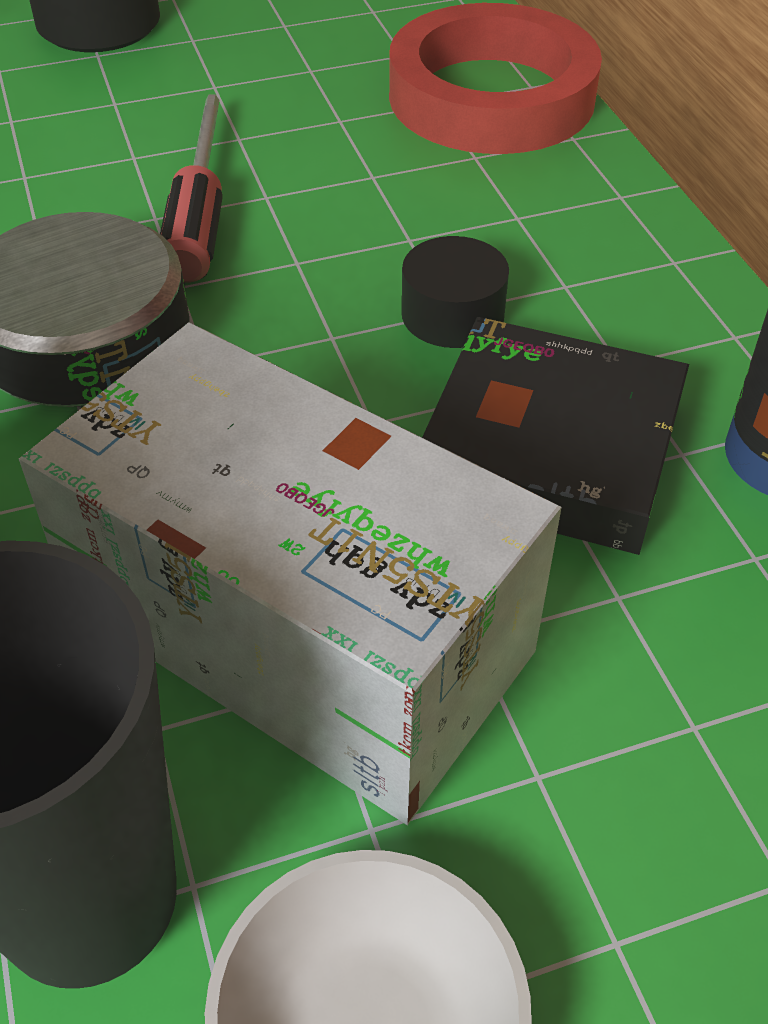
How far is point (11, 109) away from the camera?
22.96 inches

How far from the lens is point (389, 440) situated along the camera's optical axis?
33.1 centimetres

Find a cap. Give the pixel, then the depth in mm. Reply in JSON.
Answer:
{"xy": [452, 288], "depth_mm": 453}

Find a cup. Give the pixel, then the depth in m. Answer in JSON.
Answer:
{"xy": [114, 810], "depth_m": 0.234}

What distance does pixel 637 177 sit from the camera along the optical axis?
545 millimetres

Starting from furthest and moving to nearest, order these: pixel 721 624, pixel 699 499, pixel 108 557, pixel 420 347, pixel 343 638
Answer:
1. pixel 420 347
2. pixel 699 499
3. pixel 721 624
4. pixel 108 557
5. pixel 343 638

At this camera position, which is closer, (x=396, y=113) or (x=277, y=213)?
(x=277, y=213)

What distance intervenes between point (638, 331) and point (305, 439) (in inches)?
7.77

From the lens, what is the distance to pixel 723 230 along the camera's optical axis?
0.919 meters

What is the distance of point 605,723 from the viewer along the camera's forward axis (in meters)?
0.353

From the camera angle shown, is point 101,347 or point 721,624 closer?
point 721,624

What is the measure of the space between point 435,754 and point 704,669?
0.328 ft

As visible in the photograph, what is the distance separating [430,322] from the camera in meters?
0.459

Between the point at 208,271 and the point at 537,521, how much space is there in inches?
9.64

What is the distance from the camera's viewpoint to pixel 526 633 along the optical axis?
348mm

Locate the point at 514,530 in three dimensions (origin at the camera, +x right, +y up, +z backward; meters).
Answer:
(0.035, -0.005, -0.309)

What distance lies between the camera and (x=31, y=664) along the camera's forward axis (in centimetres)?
27.9

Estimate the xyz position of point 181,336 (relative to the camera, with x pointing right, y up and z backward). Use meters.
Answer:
(-0.063, 0.055, -0.360)

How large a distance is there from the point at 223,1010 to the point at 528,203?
379mm
